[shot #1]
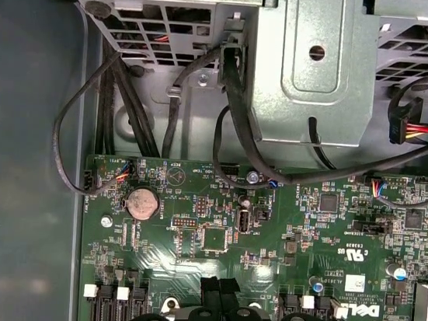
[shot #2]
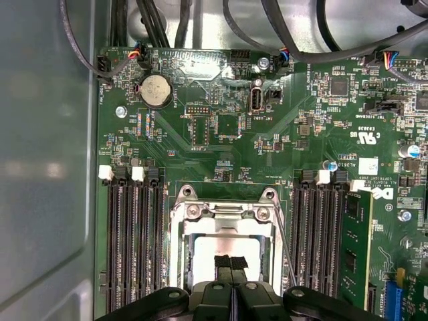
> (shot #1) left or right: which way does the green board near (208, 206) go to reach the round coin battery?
left
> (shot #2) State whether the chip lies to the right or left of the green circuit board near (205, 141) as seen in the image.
right
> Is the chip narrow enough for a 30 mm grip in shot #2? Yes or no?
yes
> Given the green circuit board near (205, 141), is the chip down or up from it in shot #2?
up
